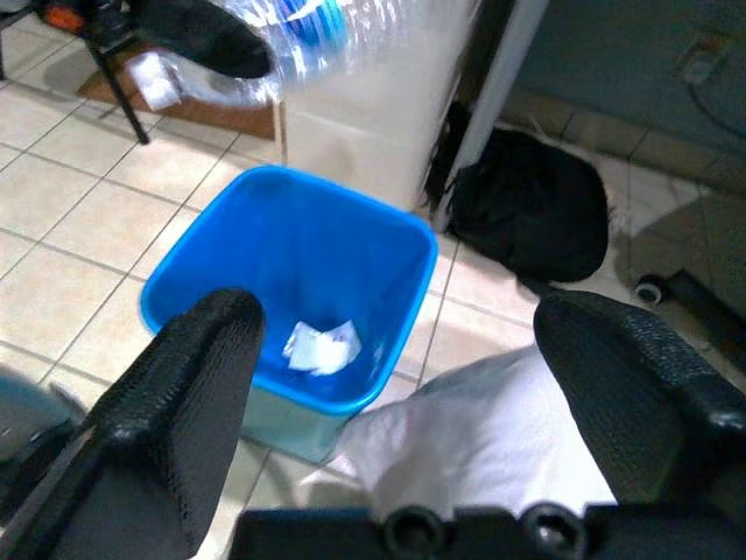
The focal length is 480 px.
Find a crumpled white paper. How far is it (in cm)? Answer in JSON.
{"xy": [321, 345], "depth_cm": 76.8}
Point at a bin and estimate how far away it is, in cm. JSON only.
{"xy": [188, 274], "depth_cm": 51.5}
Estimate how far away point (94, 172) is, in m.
0.977
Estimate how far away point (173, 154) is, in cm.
102.9
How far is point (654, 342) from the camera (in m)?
0.073
